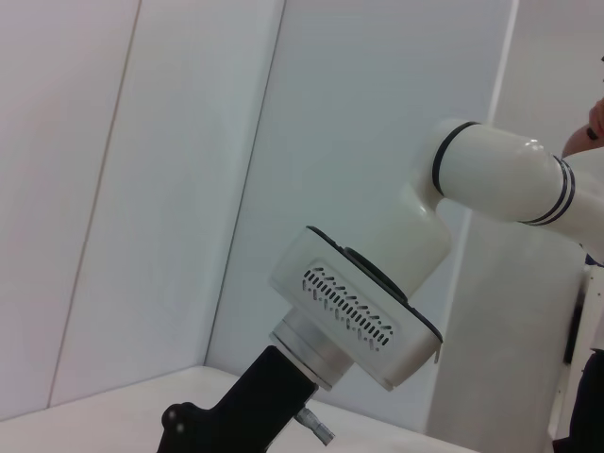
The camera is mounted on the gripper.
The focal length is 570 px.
Tell me the distance from the camera to the surface at [246, 268]. (Unit: millimetres) Roughly is fine. Answer in JSON.
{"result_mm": 1033}
Which of the surface at [76, 387] and the surface at [243, 365] is the camera farther from? Answer in JSON.
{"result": "surface at [243, 365]"}
between the surface at [188, 304] and the surface at [479, 280] which is further from camera
Answer in JSON.
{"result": "surface at [479, 280]"}
What's the distance from my viewpoint to the surface at [240, 211]? (Unit: millimetres) Roughly is fine. Answer in JSON.
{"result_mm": 1040}
How far does the surface at [368, 378] lie from the point of view of this shot? (Unit: millimetres) Roughly is fine. Answer in JSON.
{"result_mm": 962}
Estimate the true distance between the surface at [243, 365] and the surface at [76, 387]. (Unit: millimetres) Roughly is fine. Answer in JSON.
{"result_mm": 360}
I'd like to know the distance between the surface at [368, 378] and the surface at [479, 280]. (Unit: millimetres) Roughly is fine. Answer in JSON.
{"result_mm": 927}
Between the surface at [240, 211] and the surface at [246, 268], how far is it? (Unit: millimetres) Roughly is fine. Answer in JSON.
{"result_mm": 103}
